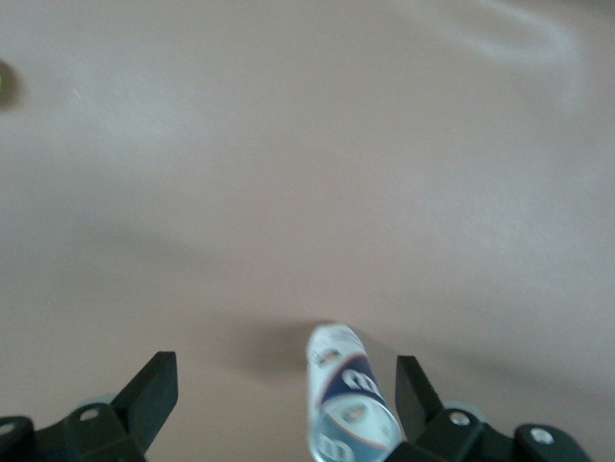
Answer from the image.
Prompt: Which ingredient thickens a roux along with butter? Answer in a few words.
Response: Wheat flour

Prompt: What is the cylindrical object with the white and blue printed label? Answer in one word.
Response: Can

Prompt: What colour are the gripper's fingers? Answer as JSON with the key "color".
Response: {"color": "black"}

Prompt: what is distance of the spot at <348, 404> to the camera
Use centimetres. No need to be exact. Spell it out.
Response: Thirty-one centimetres

Prompt: What distance is the point at <179, 36> from the camera at? Use centimetres. No need to be exact. Spell it out.
Response: Forty-eight centimetres

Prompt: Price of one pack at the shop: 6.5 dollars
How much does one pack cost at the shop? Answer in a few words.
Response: 6.5 dollars

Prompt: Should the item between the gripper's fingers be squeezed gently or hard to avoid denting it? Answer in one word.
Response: Gently

Prompt: Find the depth of the point at <436, 227>. Use centimetres. No need to be exact. Spell it out.
Response: Fifty-one centimetres

Prompt: How much distance separates the camera from the point at <320, 278>? Use centimetres. No need to be exact. Spell it out.
Response: Fifty-one centimetres

